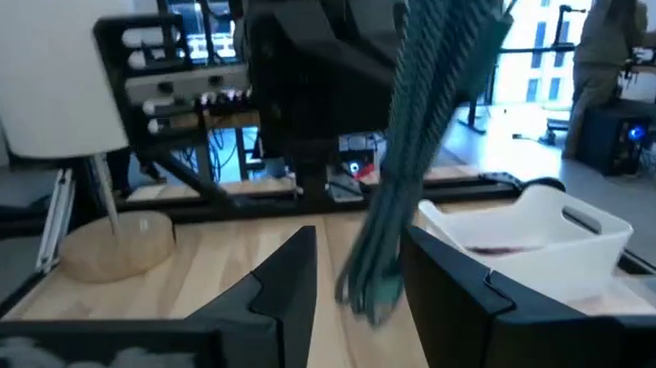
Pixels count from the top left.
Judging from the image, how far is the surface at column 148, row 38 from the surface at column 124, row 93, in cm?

2.5 cm

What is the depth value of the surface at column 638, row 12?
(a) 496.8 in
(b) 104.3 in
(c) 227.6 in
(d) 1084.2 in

b

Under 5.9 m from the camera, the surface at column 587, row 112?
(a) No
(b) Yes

b

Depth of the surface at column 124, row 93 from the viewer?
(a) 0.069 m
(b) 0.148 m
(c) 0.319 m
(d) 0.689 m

b

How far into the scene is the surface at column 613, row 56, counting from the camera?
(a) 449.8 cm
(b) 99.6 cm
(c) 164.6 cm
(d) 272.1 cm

d

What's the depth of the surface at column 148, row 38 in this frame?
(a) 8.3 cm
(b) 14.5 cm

b

